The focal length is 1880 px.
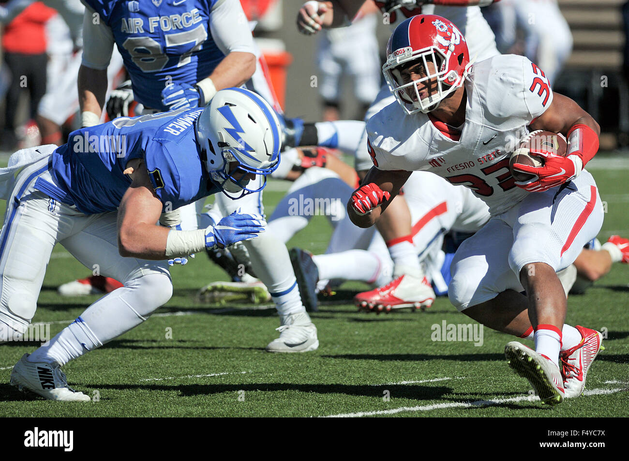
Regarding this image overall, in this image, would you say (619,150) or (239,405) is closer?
(239,405)

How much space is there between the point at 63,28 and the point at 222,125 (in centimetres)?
1939

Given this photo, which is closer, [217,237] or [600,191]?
[217,237]

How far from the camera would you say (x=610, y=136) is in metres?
34.5

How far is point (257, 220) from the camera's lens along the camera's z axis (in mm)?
7027

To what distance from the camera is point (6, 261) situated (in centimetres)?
745

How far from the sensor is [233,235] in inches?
271

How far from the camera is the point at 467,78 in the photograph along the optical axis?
23.7 ft

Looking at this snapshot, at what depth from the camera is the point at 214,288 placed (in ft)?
39.8

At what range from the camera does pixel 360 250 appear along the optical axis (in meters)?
11.7

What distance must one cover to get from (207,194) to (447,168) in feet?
3.30

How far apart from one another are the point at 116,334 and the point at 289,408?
908 millimetres

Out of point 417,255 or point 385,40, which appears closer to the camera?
point 417,255

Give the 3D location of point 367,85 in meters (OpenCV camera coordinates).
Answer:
(0.88, -2.41, 31.14)

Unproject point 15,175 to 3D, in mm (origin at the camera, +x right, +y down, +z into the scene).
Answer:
(-1272, -235, 7992)

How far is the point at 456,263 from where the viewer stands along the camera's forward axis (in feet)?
24.5

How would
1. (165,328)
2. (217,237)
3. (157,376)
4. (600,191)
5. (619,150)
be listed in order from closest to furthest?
(217,237)
(157,376)
(165,328)
(600,191)
(619,150)

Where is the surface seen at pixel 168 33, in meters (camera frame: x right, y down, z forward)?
(-0.75, -1.00, 9.57)

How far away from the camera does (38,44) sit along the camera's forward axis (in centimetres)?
2694

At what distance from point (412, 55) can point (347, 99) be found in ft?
101

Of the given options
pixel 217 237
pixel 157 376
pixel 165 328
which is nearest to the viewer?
pixel 217 237

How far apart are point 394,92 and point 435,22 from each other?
33 cm

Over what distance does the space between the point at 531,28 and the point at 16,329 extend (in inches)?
749
